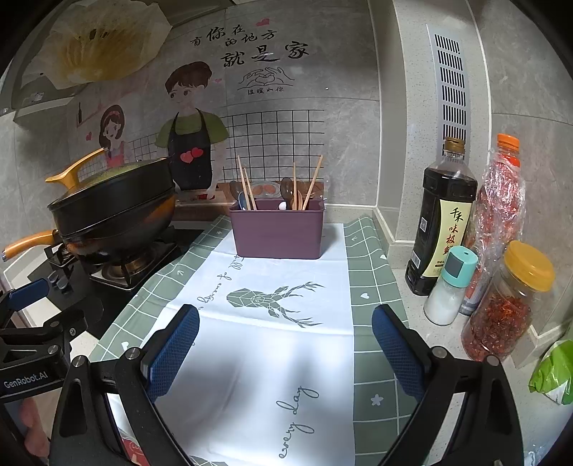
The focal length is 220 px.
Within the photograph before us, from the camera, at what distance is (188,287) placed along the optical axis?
38.2 cm

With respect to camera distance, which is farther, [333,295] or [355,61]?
[355,61]

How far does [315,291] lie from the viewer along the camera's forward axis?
0.372m

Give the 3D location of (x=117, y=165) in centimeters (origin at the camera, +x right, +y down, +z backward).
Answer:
(-66.8, -30.9, -64.8)

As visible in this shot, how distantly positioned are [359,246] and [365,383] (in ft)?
1.057

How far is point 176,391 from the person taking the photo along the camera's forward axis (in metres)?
0.200

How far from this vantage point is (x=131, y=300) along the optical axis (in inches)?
12.62

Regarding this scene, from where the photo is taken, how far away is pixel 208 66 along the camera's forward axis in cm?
44.6

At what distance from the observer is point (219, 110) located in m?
0.512

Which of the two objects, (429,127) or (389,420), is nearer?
(389,420)

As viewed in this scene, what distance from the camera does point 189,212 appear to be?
67.5 cm

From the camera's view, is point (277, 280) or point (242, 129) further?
point (242, 129)

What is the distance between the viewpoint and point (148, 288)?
1.160 feet

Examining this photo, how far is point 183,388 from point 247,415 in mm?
88

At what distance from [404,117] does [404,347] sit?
384mm

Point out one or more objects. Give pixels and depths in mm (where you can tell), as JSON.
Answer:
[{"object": "chili bottle", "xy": [500, 194]}, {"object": "soy sauce bottle", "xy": [442, 222], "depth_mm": 266}, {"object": "green bag", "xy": [553, 373]}, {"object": "chili jar", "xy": [509, 305]}, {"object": "salt shaker", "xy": [451, 285], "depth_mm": 241}]

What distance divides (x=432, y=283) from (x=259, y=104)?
1.859ft

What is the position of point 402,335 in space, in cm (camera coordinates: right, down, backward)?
(4.9, 3.8, -7.7)
